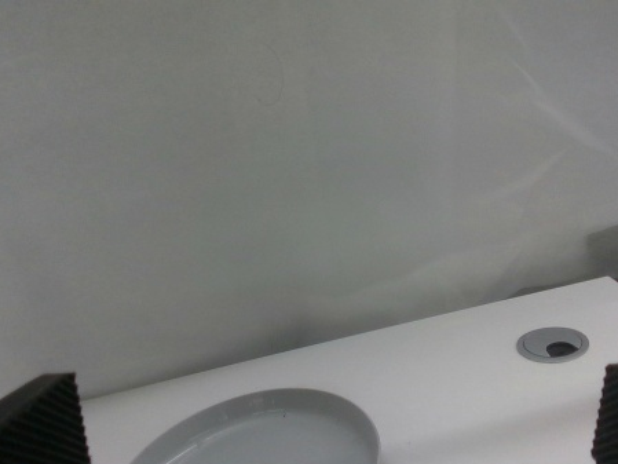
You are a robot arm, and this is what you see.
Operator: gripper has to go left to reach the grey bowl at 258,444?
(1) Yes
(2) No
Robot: 1
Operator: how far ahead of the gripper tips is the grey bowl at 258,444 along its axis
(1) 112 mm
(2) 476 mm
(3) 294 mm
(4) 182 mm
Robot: 3
